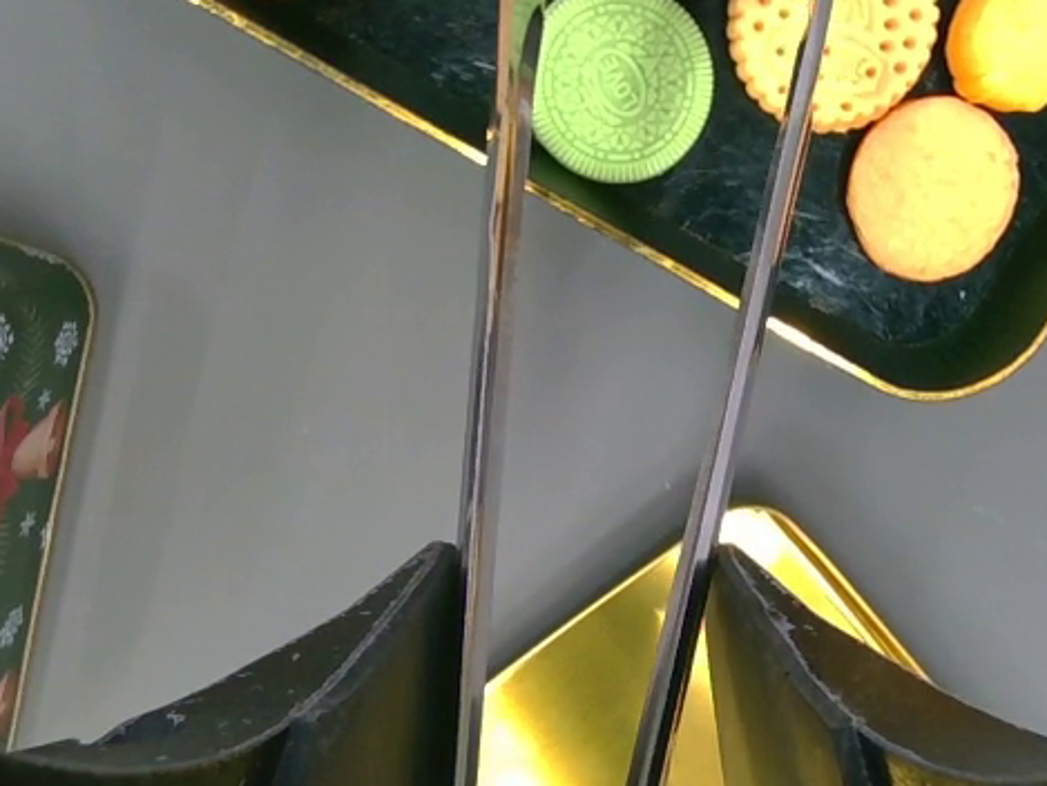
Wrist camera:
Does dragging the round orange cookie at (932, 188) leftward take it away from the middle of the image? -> no
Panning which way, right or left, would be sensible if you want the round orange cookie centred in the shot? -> right
